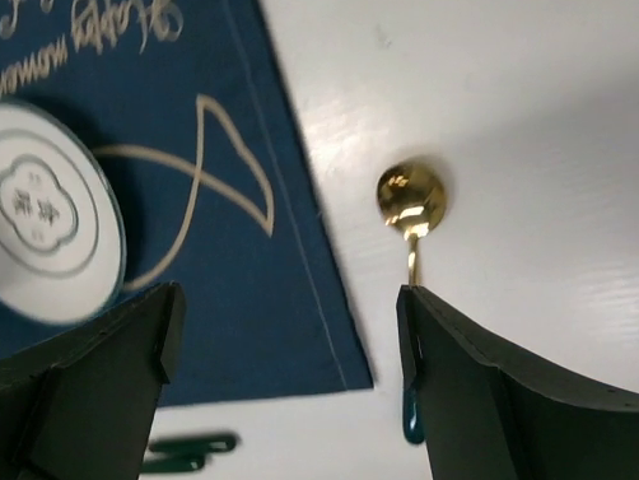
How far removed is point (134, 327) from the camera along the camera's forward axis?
11.5 centimetres

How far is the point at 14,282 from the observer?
41.2cm

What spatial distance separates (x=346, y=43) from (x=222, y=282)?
0.18 meters

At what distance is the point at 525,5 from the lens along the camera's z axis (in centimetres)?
24.9

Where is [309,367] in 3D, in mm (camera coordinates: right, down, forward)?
(-7, 87, 345)

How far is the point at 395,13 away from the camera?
26.9 cm

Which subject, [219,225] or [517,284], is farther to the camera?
[219,225]

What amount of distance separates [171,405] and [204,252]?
0.14m

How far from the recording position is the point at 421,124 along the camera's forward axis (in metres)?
0.28

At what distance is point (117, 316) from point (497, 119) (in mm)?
226

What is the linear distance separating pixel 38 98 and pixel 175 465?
30.9cm

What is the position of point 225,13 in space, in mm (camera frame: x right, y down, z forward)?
(-56, -136, 296)

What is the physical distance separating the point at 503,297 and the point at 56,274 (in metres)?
0.34

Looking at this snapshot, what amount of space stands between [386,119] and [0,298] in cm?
36.3

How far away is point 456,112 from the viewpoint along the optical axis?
274 millimetres

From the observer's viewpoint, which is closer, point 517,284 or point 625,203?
point 625,203

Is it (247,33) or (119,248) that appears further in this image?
(119,248)

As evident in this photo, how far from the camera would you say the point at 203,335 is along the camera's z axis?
368mm

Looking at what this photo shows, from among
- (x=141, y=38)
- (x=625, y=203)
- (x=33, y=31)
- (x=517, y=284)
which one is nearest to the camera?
(x=625, y=203)

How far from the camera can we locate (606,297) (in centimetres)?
27.8

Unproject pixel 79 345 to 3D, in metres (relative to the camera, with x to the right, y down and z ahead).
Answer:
(-0.046, 0.020, 0.095)

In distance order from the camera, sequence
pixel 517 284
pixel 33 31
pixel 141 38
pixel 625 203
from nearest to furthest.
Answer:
pixel 625 203, pixel 517 284, pixel 141 38, pixel 33 31

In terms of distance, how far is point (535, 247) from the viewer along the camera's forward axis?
0.924 ft
